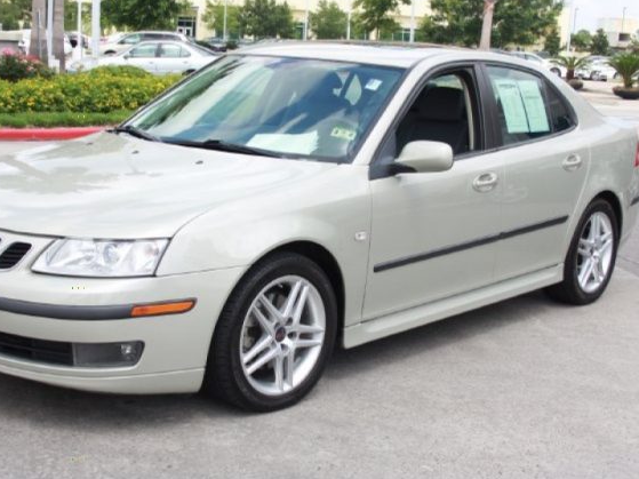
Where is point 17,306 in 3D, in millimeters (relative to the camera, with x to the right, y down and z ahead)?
(-1165, 260, 4108)

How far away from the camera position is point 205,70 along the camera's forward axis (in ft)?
20.7

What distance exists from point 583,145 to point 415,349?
5.83 feet

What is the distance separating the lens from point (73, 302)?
408cm

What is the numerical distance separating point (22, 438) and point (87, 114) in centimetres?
1208

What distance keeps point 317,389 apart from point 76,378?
51.2 inches

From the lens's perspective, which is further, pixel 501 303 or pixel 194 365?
pixel 501 303

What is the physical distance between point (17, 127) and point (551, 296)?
33.2 ft

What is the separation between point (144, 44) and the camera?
27.4 metres

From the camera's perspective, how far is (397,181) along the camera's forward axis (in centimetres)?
516

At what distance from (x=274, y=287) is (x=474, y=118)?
1797mm

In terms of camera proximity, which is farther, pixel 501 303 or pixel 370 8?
pixel 370 8

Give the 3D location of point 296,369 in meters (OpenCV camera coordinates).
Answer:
(-0.10, 0.58, 4.80)

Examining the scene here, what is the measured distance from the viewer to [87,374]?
4.19 meters

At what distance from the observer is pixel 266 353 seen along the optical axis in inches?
182

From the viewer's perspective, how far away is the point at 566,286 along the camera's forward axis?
264 inches

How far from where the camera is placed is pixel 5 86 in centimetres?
1583

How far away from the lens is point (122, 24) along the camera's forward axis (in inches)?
2382

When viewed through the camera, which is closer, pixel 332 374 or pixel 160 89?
pixel 332 374

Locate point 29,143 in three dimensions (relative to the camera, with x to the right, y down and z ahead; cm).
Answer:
(-399, -132, 1461)

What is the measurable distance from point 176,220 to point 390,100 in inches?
60.2

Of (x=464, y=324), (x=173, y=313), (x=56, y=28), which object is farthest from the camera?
(x=56, y=28)

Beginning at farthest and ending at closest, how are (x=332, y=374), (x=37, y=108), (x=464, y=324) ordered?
(x=37, y=108)
(x=464, y=324)
(x=332, y=374)
